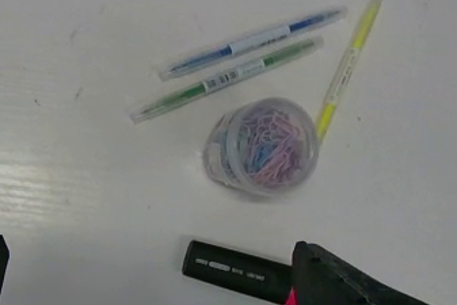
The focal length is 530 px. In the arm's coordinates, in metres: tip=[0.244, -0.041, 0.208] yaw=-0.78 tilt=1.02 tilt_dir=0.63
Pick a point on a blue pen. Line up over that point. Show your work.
Blue pen: at (270, 35)
Going straight down, the gripper lands at: (81, 251)
Error right in the image ~ 0.130 m
Error up in the image ~ 0.154 m
Image right, in the arm's axes = (cos(yaw), sin(yaw)) = (cos(-0.78), sin(-0.78)) = (0.711, -0.703)
Image up, in the arm's axes = (-sin(yaw), cos(yaw)) = (0.703, 0.711)
Move = error right * image right + error up * image up = 0.130 * (0.711, -0.703) + 0.154 * (0.703, 0.711) = (0.201, 0.018) m
Target = tip + move = (0.244, -0.041) + (0.201, 0.018) = (0.445, -0.023) m
Length of the move = sqrt(0.201**2 + 0.018**2) = 0.202 m
Lined up already (within 0.02 m)? 0.202 >= 0.02, so no
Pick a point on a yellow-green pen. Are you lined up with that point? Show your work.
Yellow-green pen: at (349, 60)
Going straight down, the gripper lands at: (81, 251)
Error right in the image ~ 0.194 m
Error up in the image ~ 0.142 m
Image right, in the arm's axes = (cos(yaw), sin(yaw)) = (cos(-0.78), sin(-0.78)) = (0.711, -0.703)
Image up, in the arm's axes = (-sin(yaw), cos(yaw)) = (0.703, 0.711)
Move = error right * image right + error up * image up = 0.194 * (0.711, -0.703) + 0.142 * (0.703, 0.711) = (0.238, -0.035) m
Target = tip + move = (0.244, -0.041) + (0.238, -0.035) = (0.482, -0.076) m
Length of the move = sqrt(0.238**2 + (-0.035)**2) = 0.241 m
Lined up (within 0.02 m)? 0.241 >= 0.02, so no
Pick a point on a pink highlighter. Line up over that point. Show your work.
Pink highlighter: at (255, 277)
Going straight down, the gripper lands at: (81, 251)
Error right in the image ~ 0.113 m
Error up in the image ~ -0.016 m
Image right, in the arm's axes = (cos(yaw), sin(yaw)) = (cos(-0.78), sin(-0.78)) = (0.711, -0.703)
Image up, in the arm's axes = (-sin(yaw), cos(yaw)) = (0.703, 0.711)
Move = error right * image right + error up * image up = 0.113 * (0.711, -0.703) + (-0.016) * (0.703, 0.711) = (0.069, -0.091) m
Target = tip + move = (0.244, -0.041) + (0.069, -0.091) = (0.313, -0.132) m
Length of the move = sqrt(0.069**2 + (-0.091)**2) = 0.114 m
Lined up already (within 0.02 m)? 0.114 >= 0.02, so no
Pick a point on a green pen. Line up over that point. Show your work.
Green pen: at (294, 50)
Going straight down, the gripper lands at: (81, 251)
Error right in the image ~ 0.149 m
Error up in the image ~ 0.145 m
Image right, in the arm's axes = (cos(yaw), sin(yaw)) = (cos(-0.78), sin(-0.78)) = (0.711, -0.703)
Image up, in the arm's axes = (-sin(yaw), cos(yaw)) = (0.703, 0.711)
Move = error right * image right + error up * image up = 0.149 * (0.711, -0.703) + 0.145 * (0.703, 0.711) = (0.208, -0.002) m
Target = tip + move = (0.244, -0.041) + (0.208, -0.002) = (0.452, -0.043) m
Length of the move = sqrt(0.208**2 + (-0.002)**2) = 0.208 m
Lined up already (within 0.02 m)? 0.208 >= 0.02, so no
